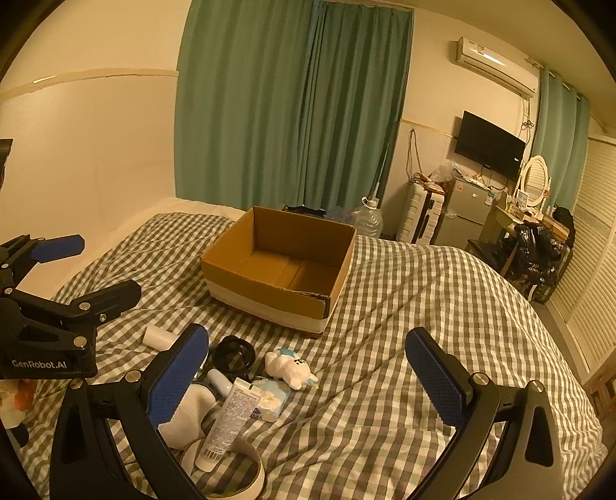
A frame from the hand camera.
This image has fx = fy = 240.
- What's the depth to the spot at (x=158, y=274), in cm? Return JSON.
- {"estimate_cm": 47.1}
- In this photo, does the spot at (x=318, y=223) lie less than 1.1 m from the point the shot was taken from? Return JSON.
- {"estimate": true}
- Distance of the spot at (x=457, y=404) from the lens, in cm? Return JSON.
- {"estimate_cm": 6.3}
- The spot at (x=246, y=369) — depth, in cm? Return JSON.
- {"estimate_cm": 32.0}
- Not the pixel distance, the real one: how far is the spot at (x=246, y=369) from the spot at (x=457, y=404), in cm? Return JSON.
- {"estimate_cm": 31.5}
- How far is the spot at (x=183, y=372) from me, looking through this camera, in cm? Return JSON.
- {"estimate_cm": 7.9}
